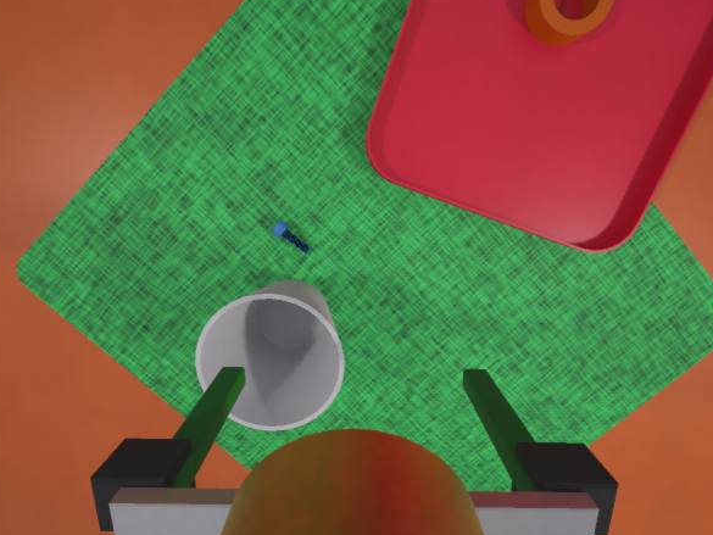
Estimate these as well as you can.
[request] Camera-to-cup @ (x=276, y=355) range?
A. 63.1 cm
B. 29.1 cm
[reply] B
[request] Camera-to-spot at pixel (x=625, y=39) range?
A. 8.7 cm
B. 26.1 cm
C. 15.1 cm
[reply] B
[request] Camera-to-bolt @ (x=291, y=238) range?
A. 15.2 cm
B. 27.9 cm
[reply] B
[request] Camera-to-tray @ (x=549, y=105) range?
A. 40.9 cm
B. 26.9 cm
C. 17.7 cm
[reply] B
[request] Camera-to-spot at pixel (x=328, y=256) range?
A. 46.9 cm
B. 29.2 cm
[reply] B
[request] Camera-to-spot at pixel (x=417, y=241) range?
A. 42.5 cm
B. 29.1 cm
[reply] B
